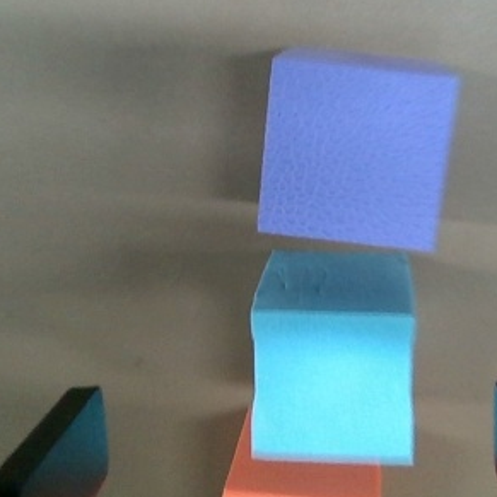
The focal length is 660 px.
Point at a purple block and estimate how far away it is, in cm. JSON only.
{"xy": [357, 151], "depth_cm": 22.1}
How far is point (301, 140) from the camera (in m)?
0.22
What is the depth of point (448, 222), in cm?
28.8
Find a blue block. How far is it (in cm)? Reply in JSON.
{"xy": [332, 376], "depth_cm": 22.2}
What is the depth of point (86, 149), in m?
0.29
